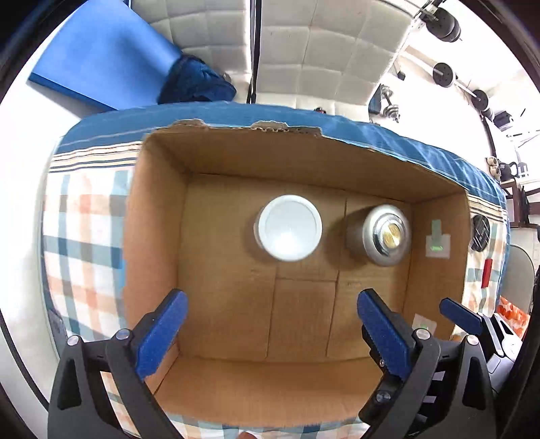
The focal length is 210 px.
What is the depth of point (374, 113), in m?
0.977
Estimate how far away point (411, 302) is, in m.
0.233
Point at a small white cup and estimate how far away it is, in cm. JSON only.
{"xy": [287, 229], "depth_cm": 20.8}
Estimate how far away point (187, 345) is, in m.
0.229
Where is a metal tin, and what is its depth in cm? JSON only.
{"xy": [383, 238], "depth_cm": 19.9}
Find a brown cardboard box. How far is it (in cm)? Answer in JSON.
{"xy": [270, 348], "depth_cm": 23.8}
